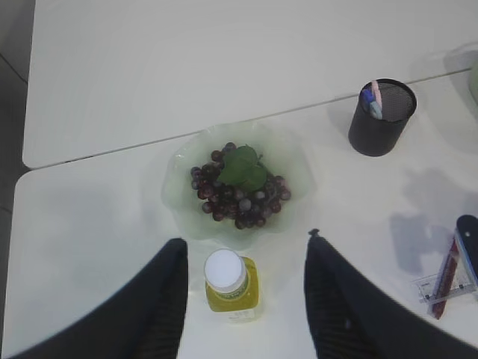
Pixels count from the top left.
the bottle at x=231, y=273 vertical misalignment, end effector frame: 15.0 cm down
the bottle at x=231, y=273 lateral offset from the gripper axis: 1.1 cm left
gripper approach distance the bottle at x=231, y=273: 19.4 cm
